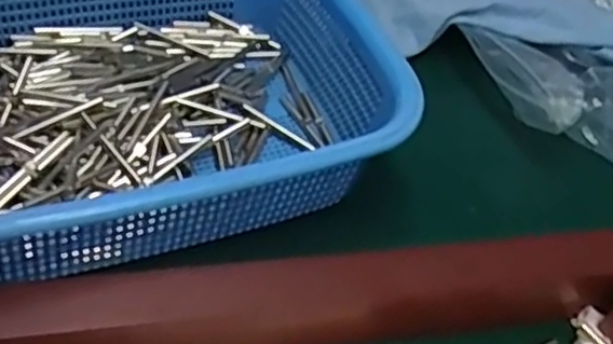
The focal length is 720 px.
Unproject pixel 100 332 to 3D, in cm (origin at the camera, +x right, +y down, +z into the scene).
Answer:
(-8.2, 6.4, 28.7)

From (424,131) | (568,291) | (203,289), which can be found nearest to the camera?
(203,289)

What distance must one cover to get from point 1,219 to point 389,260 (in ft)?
0.544

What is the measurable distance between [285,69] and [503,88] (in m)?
0.136

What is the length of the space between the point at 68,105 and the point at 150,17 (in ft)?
0.327

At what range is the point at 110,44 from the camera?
417 millimetres

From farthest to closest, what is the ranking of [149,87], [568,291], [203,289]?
[149,87] > [568,291] > [203,289]

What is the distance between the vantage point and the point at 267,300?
1.019ft

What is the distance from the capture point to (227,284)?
303mm

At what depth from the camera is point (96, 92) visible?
39.8 centimetres

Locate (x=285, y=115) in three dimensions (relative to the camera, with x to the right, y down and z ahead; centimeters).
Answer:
(-1.3, -3.4, 43.6)

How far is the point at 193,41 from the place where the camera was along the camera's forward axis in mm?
461

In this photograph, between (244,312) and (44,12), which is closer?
(244,312)

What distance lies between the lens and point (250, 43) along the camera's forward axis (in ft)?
1.508

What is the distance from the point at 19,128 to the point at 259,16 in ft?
0.577

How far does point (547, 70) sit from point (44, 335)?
0.329m

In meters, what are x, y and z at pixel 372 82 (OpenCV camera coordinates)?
(0.036, -0.049, 0.395)

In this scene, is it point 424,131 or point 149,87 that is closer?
point 149,87

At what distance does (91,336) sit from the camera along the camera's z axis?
287 millimetres

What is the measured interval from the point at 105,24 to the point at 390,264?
241mm

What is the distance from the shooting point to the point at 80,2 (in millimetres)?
427

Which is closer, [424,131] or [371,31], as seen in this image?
[371,31]

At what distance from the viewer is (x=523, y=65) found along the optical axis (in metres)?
0.445
